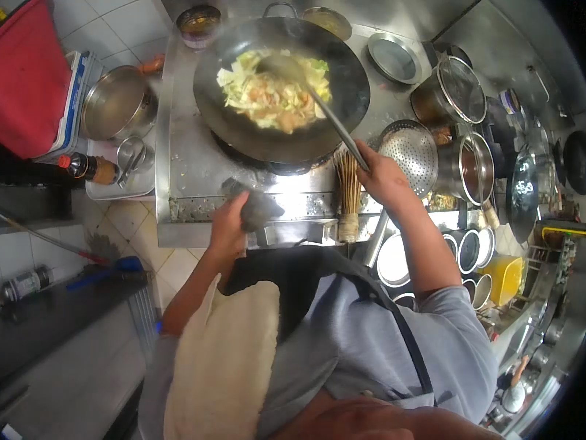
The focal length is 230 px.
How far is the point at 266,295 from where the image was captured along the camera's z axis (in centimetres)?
26.3

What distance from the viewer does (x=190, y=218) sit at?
63.8cm

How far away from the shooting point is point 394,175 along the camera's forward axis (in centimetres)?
36.2

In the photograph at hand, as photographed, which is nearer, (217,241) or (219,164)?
(217,241)

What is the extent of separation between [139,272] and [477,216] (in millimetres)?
1910

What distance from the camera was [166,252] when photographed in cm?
130.7

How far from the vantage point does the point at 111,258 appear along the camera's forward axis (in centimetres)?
117.1

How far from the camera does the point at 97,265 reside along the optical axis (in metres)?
1.12

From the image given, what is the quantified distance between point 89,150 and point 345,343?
39.08 inches

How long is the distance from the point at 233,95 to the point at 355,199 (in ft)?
1.45

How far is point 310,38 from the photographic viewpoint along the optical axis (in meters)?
0.46

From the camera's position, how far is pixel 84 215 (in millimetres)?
1110

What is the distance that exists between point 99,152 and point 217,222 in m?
0.66

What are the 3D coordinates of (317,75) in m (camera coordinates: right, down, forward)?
(0.079, -0.396, 0.531)

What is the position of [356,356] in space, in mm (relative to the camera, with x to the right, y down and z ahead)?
(65, 132, 184)

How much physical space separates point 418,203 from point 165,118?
723 millimetres

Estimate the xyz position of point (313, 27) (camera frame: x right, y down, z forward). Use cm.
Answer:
(7.9, -52.6, 45.1)

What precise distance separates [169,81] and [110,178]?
0.38 meters

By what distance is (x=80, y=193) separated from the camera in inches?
41.82
